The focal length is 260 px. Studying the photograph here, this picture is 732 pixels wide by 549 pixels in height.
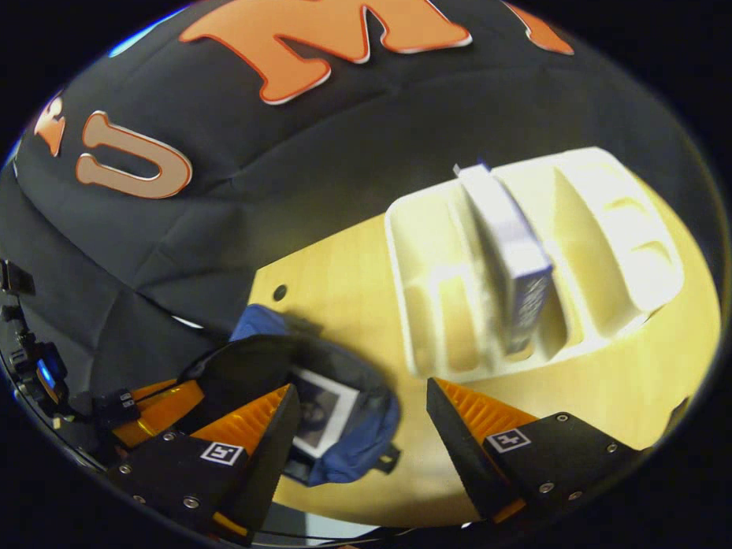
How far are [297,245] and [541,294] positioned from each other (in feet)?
2.060

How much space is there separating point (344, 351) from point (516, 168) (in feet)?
1.325

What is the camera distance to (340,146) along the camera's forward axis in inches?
16.18

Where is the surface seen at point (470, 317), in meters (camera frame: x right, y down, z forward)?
(0.168, 0.077, 0.375)

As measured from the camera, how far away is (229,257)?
0.648 meters

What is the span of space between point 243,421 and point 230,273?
0.699 m

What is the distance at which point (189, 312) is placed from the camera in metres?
0.713

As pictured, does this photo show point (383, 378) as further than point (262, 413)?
Yes

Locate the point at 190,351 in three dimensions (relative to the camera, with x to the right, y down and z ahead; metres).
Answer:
(-0.662, 0.332, 0.752)

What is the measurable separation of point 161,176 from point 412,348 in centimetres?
56.6

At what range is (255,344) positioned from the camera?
25.5cm

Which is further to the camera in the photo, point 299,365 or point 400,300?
point 299,365

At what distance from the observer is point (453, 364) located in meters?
0.348

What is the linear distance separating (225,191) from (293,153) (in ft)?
0.575

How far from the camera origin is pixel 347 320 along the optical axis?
1.621 feet

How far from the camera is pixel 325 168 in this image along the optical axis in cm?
45.8

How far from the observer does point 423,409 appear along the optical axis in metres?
0.325

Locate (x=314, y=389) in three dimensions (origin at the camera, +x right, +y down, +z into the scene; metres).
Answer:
(-0.082, 0.214, 0.371)

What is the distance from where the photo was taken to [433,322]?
39.4 cm

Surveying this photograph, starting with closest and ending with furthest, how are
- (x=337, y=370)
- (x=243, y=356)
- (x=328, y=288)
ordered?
1. (x=243, y=356)
2. (x=337, y=370)
3. (x=328, y=288)

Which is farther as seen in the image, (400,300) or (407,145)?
(407,145)

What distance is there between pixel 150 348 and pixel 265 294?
0.557 metres

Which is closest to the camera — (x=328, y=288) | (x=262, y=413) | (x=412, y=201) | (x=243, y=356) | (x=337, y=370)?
(x=262, y=413)
